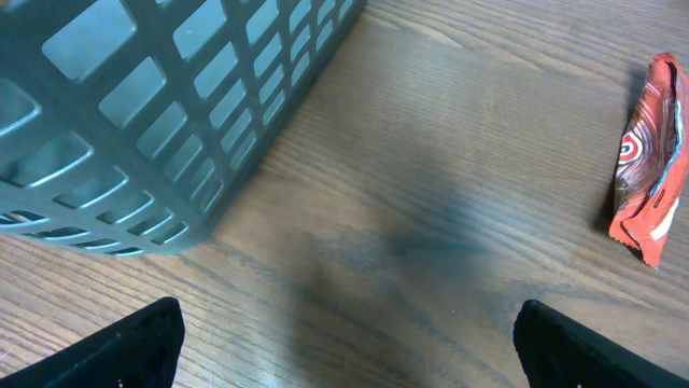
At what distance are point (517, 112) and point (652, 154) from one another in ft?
0.310

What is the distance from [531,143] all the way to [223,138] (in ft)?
0.742

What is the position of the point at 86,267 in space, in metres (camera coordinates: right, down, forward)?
(-0.167, 0.047, 0.222)

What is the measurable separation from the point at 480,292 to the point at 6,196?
0.230 meters

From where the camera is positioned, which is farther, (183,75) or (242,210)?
(242,210)

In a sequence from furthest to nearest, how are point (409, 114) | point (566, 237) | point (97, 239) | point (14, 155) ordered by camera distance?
point (409, 114) → point (566, 237) → point (97, 239) → point (14, 155)

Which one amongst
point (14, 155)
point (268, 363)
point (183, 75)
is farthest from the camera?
point (268, 363)

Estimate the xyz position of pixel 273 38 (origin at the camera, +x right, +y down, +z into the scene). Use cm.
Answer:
(-3.7, -7.9, 17.6)

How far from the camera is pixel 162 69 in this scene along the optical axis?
117mm

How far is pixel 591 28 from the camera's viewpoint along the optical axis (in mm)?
325

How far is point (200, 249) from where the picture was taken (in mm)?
229

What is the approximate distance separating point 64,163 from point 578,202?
0.967 feet

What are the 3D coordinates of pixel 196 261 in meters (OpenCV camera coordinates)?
(-0.097, 0.043, 0.226)

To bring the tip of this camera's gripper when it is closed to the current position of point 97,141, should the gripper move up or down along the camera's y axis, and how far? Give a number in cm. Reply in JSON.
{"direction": "up", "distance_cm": 5.0}

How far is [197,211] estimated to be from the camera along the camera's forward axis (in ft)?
0.620

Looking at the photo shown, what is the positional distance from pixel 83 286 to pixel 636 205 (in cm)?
35.2

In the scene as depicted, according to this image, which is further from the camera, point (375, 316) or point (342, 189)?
point (342, 189)

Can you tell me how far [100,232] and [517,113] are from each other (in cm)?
28.9

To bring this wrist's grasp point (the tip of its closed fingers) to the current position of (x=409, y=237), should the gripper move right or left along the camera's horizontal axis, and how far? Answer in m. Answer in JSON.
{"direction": "right", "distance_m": 0.044}

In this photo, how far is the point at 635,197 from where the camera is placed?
0.221 meters

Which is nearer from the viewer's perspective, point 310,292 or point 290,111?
point 310,292

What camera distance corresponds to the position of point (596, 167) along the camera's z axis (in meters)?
0.264

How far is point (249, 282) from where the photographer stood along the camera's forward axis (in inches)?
8.74

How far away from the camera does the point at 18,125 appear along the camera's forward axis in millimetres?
85

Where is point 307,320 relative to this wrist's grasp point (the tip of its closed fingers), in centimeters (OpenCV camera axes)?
(-2.3, 4.3, 11.9)

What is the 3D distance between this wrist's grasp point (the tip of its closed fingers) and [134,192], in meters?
0.099

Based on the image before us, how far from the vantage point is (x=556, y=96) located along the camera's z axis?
291 mm
